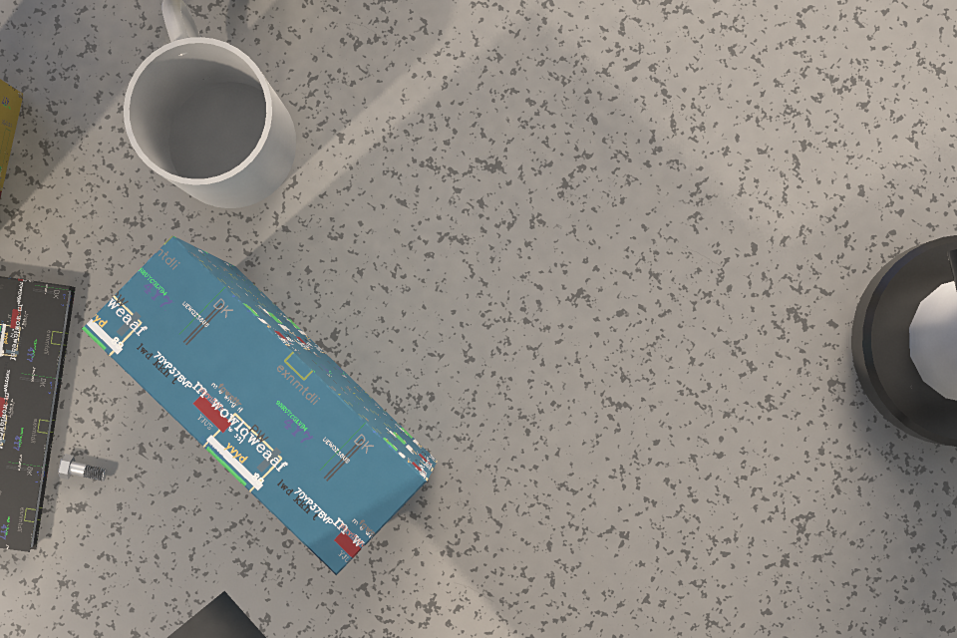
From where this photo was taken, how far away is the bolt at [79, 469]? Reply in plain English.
Roughly 93 cm from the viewpoint.
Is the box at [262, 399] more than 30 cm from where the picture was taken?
Yep
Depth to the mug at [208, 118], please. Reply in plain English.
94 cm, roughly.
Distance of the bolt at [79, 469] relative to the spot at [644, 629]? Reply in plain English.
approx 34 cm
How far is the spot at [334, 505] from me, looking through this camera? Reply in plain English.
74 cm from the camera.
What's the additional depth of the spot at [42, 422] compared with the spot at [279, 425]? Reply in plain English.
Looks like 18 cm.
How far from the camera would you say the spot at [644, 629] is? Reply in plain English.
The depth is 93 cm.
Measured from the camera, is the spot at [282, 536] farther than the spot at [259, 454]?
Yep
